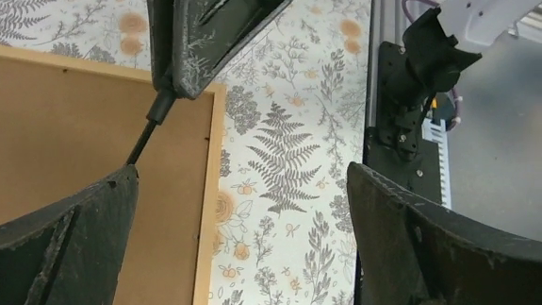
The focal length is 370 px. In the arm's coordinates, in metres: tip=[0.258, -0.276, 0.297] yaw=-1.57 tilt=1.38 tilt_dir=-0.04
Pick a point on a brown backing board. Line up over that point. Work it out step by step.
Brown backing board: at (36, 126)
Spot straight below the gripper: (194, 273)
Error right in the image ≈ -0.189 m
Error up in the image ≈ 0.153 m
Image right, in the arm's axes = (cos(yaw), sin(yaw)) = (cos(-1.57), sin(-1.57)) = (0.001, -1.000)
Image up, in the arm's axes = (-sin(yaw), cos(yaw)) = (1.000, 0.001)
Move = error right · image right + error up · image up = -0.189 · (0.001, -1.000) + 0.153 · (1.000, 0.001) = (0.153, 0.189) m
New position = tip + move = (0.258, -0.276) + (0.153, 0.189) = (0.411, -0.087) m
Distance to move = √(0.153² + 0.189²) = 0.243 m
Lined up before moving (within 0.02 m)? 0.243 ≥ 0.02, so no
